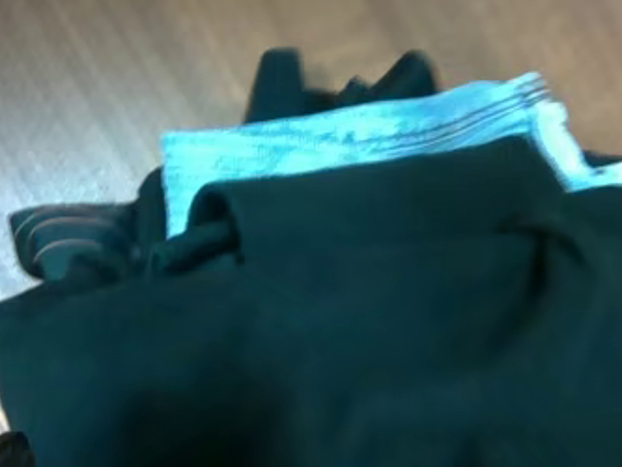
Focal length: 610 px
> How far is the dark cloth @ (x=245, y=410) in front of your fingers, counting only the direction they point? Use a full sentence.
The fingertips would draw level with the dark cloth @ (x=245, y=410) after a forward move of 3.8 inches.
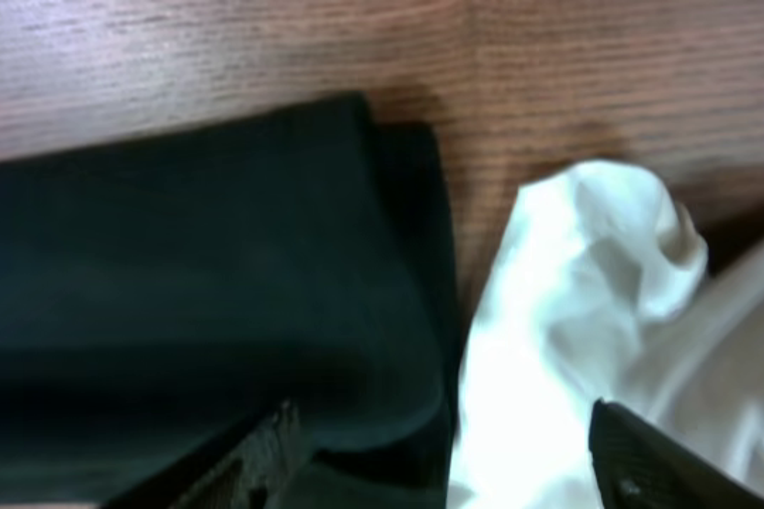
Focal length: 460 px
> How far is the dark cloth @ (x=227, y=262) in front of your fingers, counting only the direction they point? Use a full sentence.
The fingertips would draw level with the dark cloth @ (x=227, y=262) after a forward move of 1.7 inches.
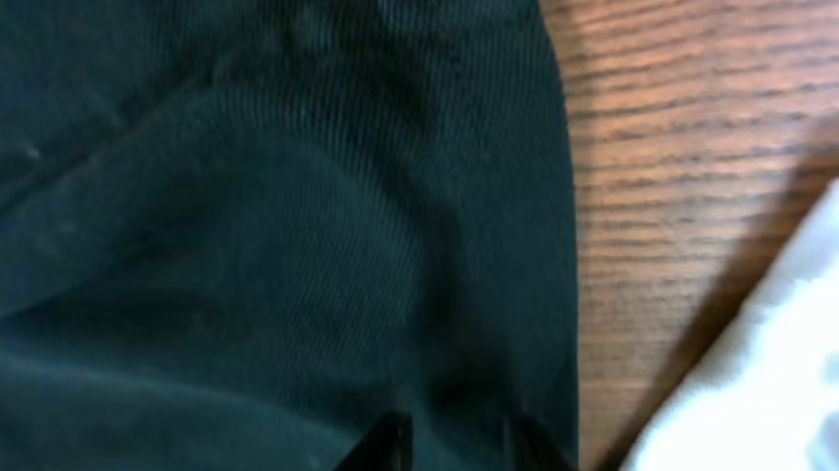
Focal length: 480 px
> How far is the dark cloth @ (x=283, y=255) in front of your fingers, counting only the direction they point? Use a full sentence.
The fingertips would draw level with the dark cloth @ (x=283, y=255) after a forward move of 0.7 inches.
